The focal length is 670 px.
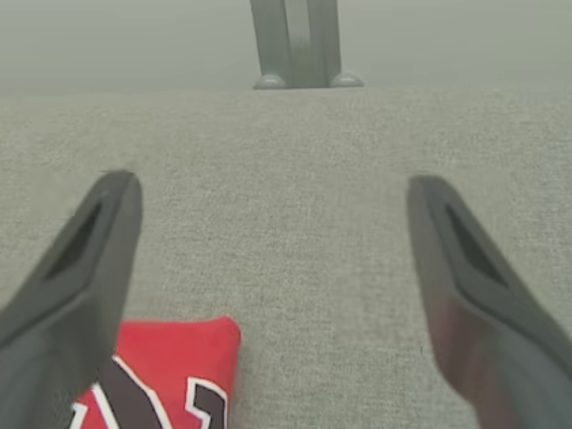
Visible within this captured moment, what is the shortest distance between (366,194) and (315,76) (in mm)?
457

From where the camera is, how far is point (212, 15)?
74.3 centimetres

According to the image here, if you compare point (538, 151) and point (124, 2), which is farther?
point (124, 2)

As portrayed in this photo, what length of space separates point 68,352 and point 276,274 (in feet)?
0.723

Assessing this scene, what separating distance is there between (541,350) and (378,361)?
0.610ft

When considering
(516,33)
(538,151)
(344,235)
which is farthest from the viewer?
(516,33)

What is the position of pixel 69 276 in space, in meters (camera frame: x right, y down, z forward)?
(-0.027, 0.008, 0.085)

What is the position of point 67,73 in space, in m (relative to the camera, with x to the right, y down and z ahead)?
(-0.272, -0.175, 0.813)

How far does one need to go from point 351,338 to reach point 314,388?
0.027m

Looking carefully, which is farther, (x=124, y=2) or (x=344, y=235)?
(x=124, y=2)

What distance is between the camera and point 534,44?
70.7 centimetres

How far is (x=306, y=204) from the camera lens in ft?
1.107

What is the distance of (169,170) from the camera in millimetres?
378

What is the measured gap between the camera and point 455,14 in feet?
2.289

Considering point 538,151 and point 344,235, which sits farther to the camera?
point 538,151

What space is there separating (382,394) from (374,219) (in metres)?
0.097

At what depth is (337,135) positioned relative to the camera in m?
0.398

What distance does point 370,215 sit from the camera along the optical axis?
1.066ft

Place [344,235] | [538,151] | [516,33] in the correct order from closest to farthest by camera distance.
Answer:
[344,235]
[538,151]
[516,33]

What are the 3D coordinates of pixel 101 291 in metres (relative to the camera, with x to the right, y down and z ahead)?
(-0.024, 0.010, 0.087)

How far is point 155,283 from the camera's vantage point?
0.995ft

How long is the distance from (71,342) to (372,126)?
0.335 m

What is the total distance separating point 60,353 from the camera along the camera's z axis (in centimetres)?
7.9
